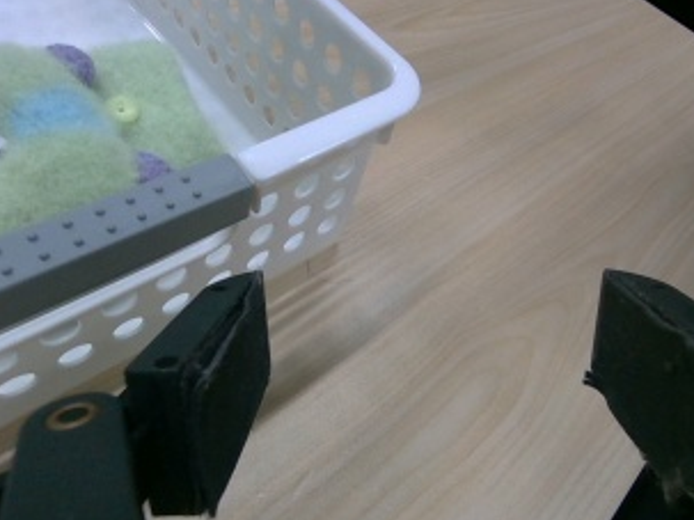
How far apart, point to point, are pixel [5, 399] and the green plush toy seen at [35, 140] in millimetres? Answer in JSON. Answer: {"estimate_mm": 72}
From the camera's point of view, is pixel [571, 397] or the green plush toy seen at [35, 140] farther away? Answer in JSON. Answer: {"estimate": "pixel [571, 397]"}
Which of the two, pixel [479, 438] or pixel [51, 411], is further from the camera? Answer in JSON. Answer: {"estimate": "pixel [479, 438]"}
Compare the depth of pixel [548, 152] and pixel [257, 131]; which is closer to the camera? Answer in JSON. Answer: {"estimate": "pixel [257, 131]"}
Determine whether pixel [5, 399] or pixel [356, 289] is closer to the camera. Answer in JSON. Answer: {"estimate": "pixel [5, 399]"}
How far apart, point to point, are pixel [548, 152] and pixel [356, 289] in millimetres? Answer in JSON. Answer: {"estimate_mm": 153}
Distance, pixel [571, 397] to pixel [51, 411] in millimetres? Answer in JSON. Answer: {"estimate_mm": 179}
